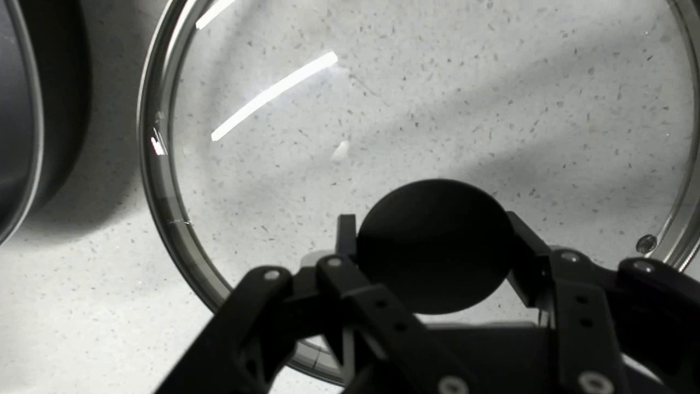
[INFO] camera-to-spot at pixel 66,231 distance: 11.3 inches.
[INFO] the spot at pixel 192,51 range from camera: 8.5 inches.
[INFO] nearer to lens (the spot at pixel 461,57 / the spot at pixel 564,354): The spot at pixel 564,354.
